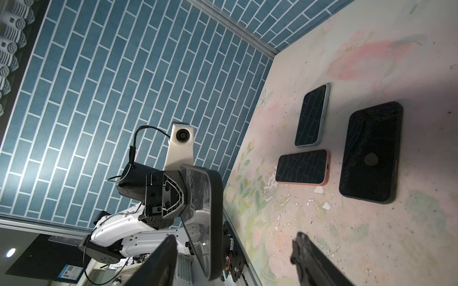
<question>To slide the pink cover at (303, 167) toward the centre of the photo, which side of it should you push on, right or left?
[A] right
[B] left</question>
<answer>A</answer>
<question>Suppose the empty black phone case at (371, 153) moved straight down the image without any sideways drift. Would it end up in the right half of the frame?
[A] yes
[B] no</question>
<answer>A</answer>
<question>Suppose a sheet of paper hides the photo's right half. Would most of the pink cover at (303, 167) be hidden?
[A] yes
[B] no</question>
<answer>A</answer>
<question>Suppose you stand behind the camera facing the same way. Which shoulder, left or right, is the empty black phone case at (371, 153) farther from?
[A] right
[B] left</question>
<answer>B</answer>
